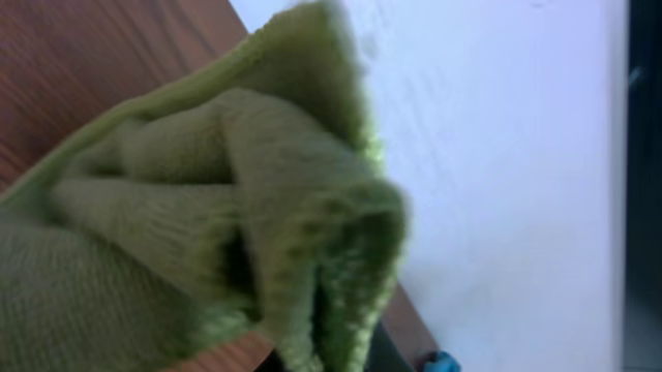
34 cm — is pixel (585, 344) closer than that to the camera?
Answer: no
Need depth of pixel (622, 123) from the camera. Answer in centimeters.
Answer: 42.4 cm or so.
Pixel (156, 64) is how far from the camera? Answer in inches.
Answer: That's 11.2 in.
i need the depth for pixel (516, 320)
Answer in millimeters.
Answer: Estimated at 726 mm.
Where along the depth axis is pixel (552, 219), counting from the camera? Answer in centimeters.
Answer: It's 53.4 cm away.
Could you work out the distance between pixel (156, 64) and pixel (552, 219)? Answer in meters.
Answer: About 0.583 m.
